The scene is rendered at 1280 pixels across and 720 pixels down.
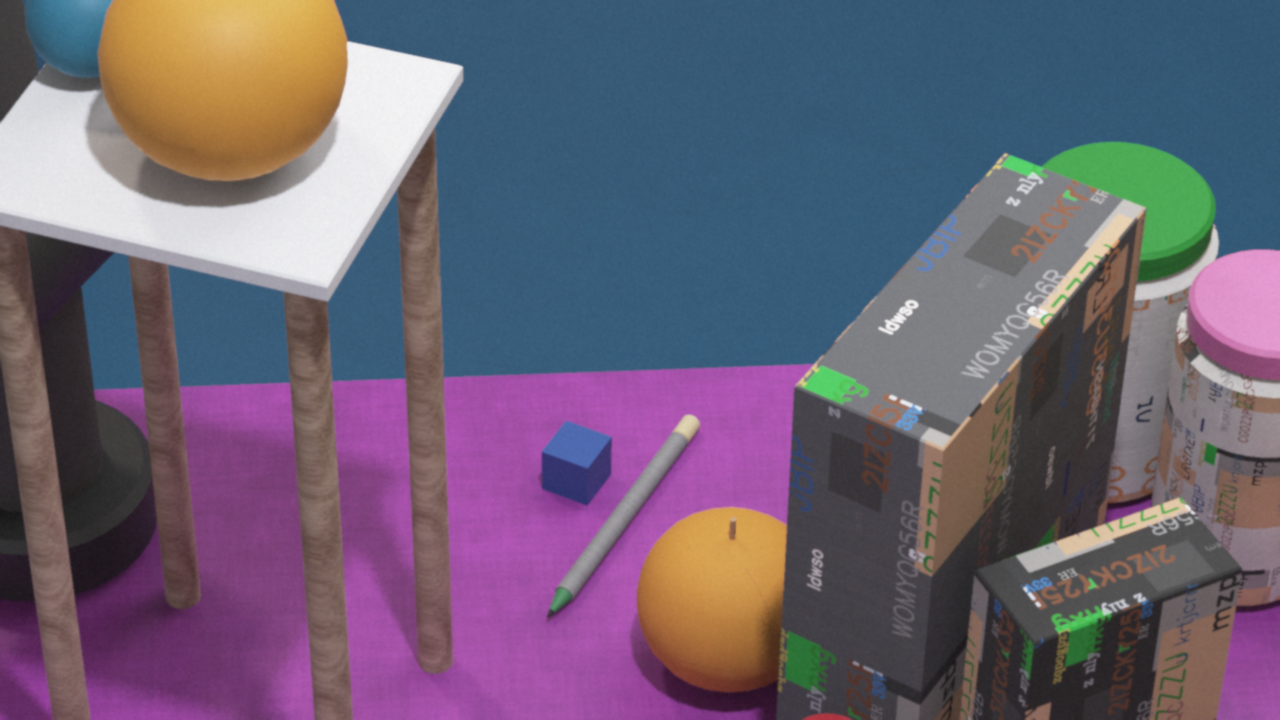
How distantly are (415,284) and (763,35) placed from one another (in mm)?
1568

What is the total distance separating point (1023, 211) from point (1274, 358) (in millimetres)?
130

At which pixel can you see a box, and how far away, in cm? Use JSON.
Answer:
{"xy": [952, 440], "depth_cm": 124.3}

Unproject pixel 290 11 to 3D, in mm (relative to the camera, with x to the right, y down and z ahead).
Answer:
(-114, -113, 1177)

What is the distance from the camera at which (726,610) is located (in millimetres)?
1402

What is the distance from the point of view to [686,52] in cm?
284.0

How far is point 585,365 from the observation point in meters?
2.565

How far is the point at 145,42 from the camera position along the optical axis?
1.171 metres

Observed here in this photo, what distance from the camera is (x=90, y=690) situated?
1.445 m

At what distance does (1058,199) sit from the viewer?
1339mm

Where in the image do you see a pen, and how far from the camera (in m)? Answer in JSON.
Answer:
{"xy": [624, 513], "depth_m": 1.512}

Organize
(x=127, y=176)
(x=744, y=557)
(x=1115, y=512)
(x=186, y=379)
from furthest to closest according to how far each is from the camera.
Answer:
(x=186, y=379) > (x=1115, y=512) > (x=744, y=557) > (x=127, y=176)

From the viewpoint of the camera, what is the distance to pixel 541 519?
1.520m

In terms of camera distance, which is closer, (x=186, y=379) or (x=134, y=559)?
(x=134, y=559)

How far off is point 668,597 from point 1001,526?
0.494 ft

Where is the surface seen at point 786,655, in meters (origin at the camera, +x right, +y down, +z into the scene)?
(0.055, 0.110, 1.350)

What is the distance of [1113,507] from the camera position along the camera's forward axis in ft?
5.018

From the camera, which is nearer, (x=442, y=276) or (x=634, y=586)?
(x=634, y=586)

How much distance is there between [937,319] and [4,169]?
0.331 m
